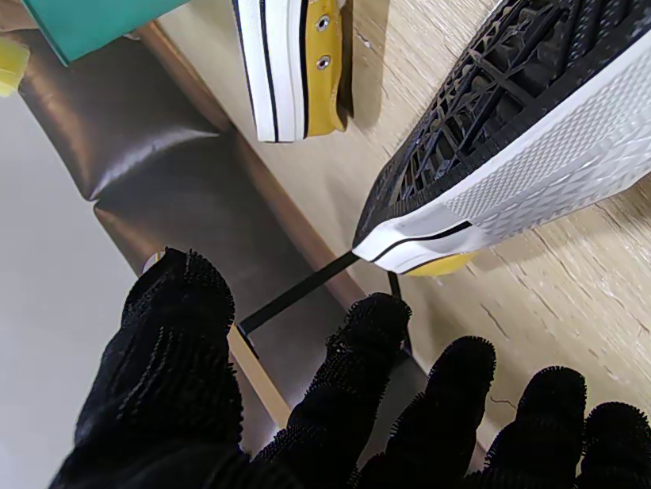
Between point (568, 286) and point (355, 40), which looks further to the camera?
point (355, 40)

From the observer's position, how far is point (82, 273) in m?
0.558

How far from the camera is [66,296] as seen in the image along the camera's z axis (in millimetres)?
545

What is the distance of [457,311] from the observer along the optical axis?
1.085 ft

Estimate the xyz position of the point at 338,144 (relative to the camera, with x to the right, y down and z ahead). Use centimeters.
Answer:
(1.2, -8.3, 36.3)

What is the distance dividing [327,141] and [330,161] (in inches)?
0.89

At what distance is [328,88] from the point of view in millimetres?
272

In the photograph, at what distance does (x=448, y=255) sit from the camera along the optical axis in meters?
0.139

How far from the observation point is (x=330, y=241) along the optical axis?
0.548 m

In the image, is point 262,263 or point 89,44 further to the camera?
point 262,263

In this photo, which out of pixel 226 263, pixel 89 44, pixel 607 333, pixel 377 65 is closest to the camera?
pixel 607 333

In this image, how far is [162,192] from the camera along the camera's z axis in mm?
601

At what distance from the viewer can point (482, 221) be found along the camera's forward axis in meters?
0.115

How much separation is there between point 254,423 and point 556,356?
349 mm

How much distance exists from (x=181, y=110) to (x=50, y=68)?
0.614 ft

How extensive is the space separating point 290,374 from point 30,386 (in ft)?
0.932

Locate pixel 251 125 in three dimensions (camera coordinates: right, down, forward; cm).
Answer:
(-9.3, -15.3, 57.4)

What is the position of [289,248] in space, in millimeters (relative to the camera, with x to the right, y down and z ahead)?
(-46, 5, 580)

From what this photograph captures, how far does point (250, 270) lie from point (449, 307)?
0.302 m

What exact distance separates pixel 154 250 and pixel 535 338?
47.0 cm

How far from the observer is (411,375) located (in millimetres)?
492

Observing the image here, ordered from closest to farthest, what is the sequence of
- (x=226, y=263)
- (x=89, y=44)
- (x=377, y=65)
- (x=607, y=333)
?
(x=607, y=333) < (x=377, y=65) < (x=89, y=44) < (x=226, y=263)
